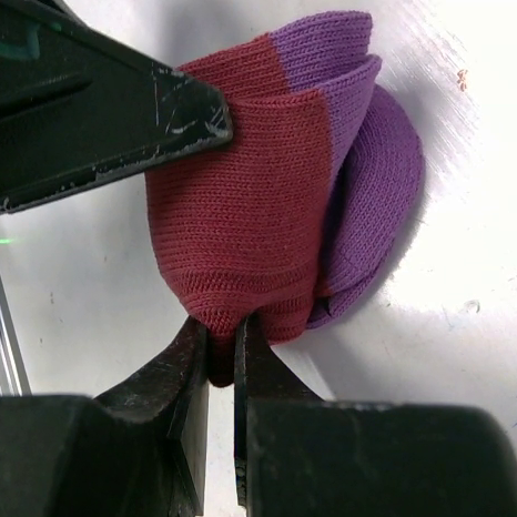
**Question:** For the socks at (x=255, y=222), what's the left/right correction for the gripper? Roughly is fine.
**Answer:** Right by 9 millimeters.

